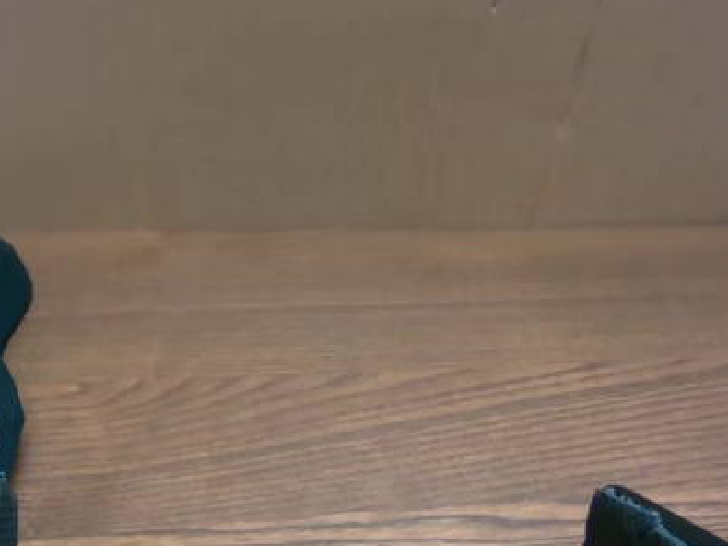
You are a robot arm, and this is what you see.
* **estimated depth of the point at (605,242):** 66 cm
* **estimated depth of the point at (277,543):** 28 cm
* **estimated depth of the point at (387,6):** 53 cm
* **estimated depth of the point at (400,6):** 53 cm
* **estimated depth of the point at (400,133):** 59 cm
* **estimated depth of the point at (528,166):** 65 cm
